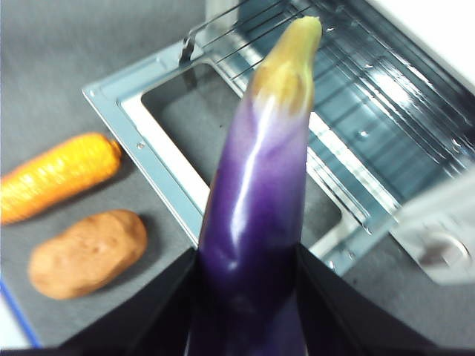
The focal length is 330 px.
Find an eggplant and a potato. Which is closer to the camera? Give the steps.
Eggplant: at (246, 313), depth ≈ 11.0 cm
Potato: at (78, 261), depth ≈ 26.0 cm
Depths: 11.0 < 26.0
Closer to the camera: eggplant
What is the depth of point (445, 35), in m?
0.191
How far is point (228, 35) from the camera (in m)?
0.373
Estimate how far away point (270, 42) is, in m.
0.364
